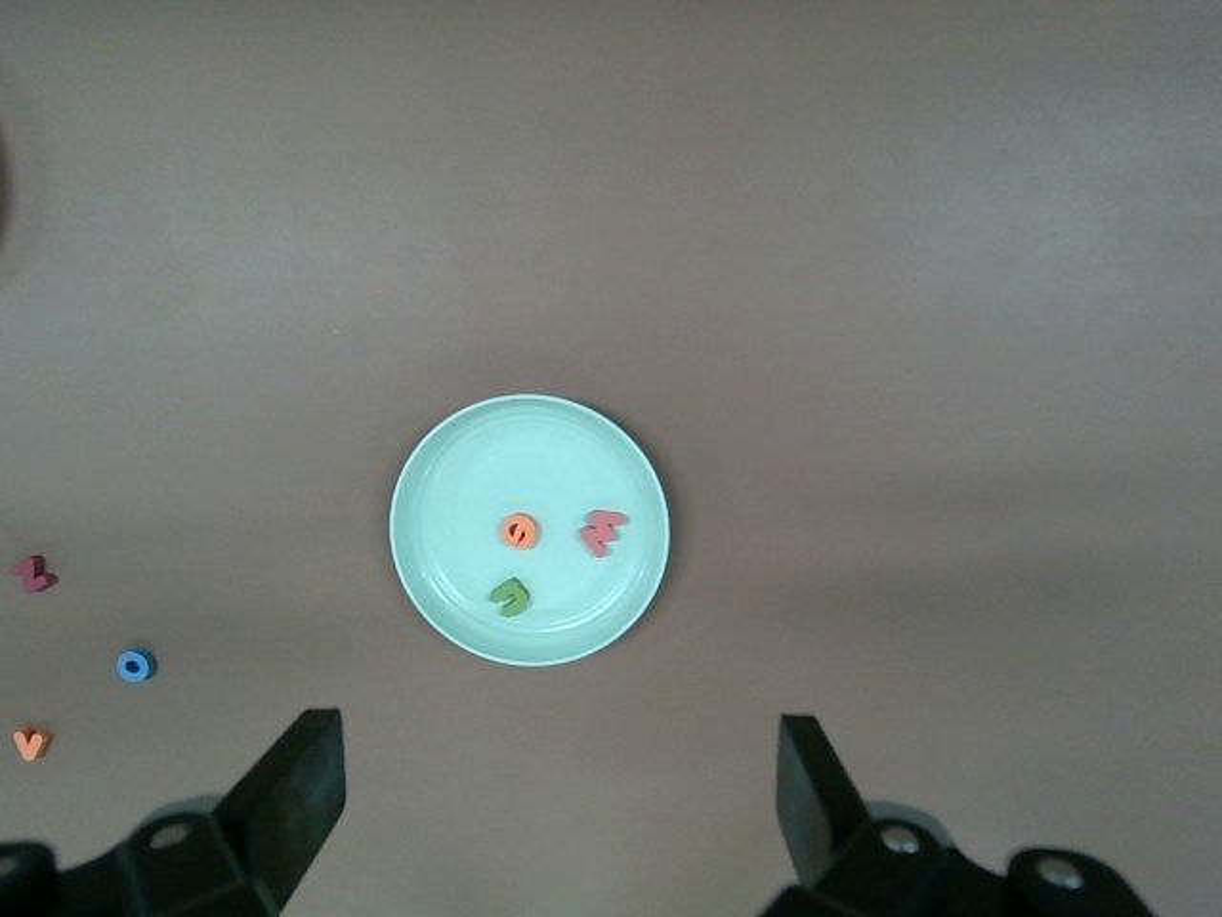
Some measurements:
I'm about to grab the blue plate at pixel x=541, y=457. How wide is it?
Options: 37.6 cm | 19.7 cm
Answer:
19.7 cm
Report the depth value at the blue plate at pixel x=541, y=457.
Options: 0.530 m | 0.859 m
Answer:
0.530 m
